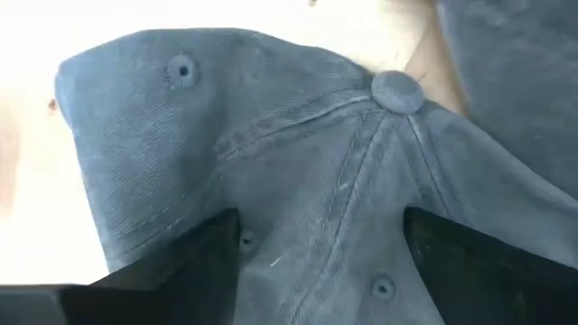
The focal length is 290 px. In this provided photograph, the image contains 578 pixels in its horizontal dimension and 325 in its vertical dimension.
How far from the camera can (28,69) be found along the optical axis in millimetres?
111

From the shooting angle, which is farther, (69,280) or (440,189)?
(69,280)

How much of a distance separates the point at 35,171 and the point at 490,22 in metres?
0.176

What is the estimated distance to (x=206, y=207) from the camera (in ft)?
0.309

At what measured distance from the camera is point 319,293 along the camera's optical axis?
10.1 centimetres

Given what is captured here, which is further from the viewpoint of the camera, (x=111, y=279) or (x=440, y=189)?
(x=440, y=189)

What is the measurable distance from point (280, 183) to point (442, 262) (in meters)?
0.055

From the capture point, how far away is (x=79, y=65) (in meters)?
0.078

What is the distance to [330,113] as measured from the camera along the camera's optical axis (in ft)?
0.316

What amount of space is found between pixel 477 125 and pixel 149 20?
4.76 inches

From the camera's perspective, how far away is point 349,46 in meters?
0.099

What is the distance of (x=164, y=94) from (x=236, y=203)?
0.135 feet

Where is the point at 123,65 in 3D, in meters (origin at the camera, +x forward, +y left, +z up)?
(0.079, 0.046, 0.027)

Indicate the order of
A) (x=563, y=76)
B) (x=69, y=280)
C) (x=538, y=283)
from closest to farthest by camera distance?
(x=538, y=283) → (x=563, y=76) → (x=69, y=280)

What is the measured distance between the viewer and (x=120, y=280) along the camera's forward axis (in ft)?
0.193

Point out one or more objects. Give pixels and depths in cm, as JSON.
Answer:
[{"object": "blue-grey hat", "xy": [298, 171], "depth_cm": 10.0}]

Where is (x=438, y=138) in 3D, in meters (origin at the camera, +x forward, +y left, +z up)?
(0.094, -0.048, 0.009)

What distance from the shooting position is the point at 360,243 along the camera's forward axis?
0.100 m
